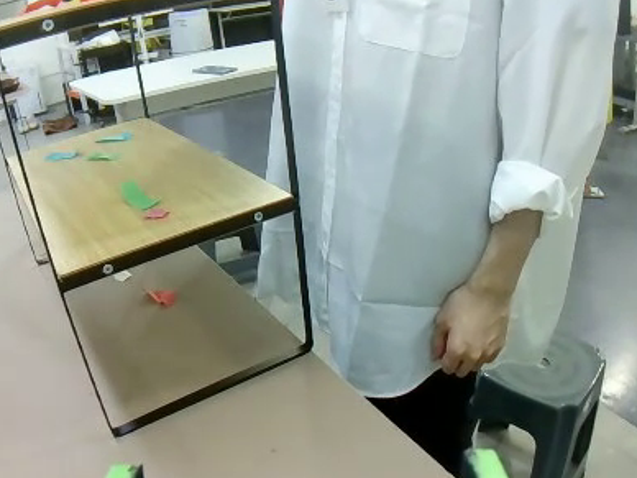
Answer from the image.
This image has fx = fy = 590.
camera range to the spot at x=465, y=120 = 59.0 centimeters.
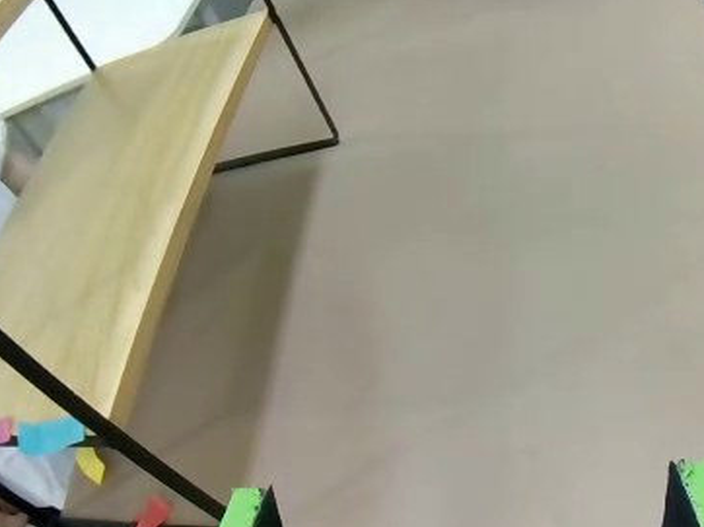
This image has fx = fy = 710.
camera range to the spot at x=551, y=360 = 45.8 centimeters.
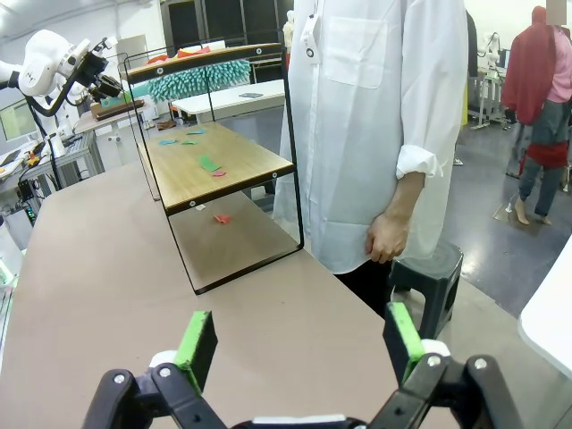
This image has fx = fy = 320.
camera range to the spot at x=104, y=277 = 54.8 centimeters.
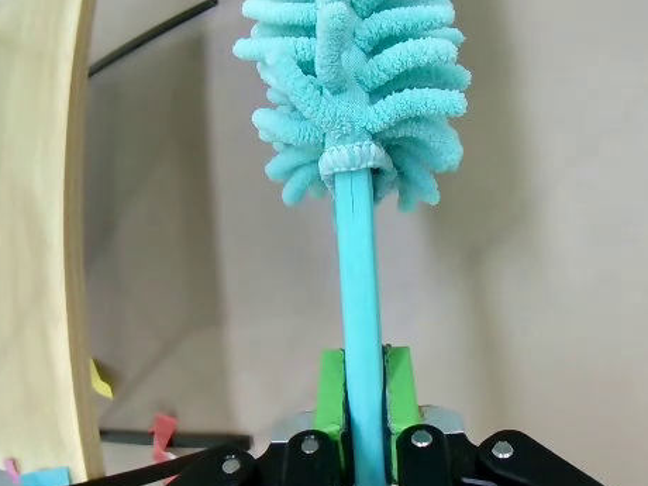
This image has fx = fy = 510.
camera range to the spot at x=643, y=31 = 28.5 centimeters.
